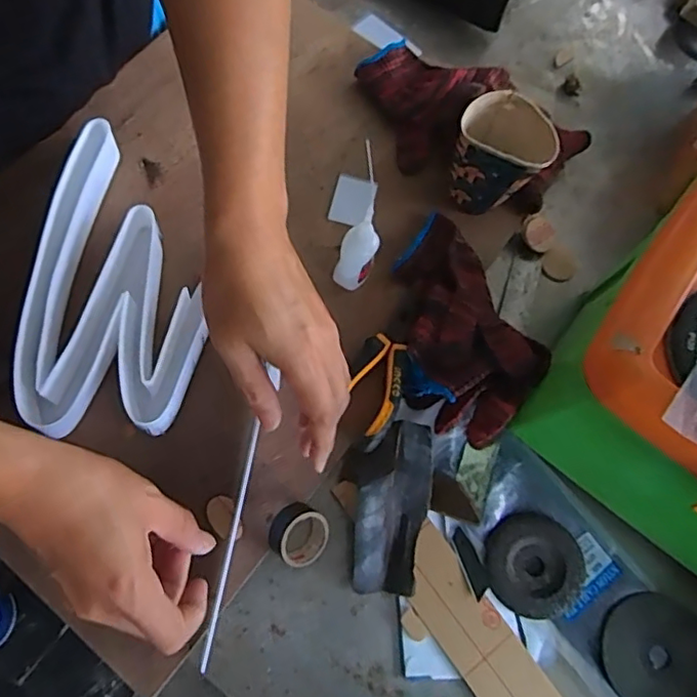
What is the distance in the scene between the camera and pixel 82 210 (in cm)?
49.5

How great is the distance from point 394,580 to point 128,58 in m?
0.549

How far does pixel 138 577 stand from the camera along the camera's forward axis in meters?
0.335

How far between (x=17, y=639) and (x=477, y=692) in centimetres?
44.5

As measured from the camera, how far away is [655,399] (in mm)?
347

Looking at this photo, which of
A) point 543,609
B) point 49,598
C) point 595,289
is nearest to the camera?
point 49,598

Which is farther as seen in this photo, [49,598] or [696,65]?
[696,65]

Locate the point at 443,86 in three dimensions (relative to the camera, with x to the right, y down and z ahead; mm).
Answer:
(91, -259, 576)

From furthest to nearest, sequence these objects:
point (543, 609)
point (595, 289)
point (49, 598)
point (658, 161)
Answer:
point (658, 161), point (595, 289), point (543, 609), point (49, 598)

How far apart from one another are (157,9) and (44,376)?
416 millimetres

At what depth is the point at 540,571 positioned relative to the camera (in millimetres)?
492

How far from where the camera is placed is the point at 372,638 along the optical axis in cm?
46.9

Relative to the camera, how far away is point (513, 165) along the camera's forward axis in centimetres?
49.4

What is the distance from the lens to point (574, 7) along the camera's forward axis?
0.701 m

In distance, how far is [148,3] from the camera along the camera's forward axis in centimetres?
55.8

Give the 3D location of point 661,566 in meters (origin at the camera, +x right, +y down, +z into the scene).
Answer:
(0.253, 0.177, 0.516)

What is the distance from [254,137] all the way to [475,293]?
0.263 metres

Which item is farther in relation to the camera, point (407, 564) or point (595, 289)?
point (595, 289)

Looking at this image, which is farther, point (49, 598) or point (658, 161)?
point (658, 161)

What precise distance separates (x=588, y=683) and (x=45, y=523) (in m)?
0.417

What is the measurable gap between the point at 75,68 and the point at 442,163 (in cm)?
35.2

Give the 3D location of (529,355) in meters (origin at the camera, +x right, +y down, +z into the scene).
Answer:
(0.140, 0.004, 0.476)

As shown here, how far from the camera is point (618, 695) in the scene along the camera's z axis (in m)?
0.479
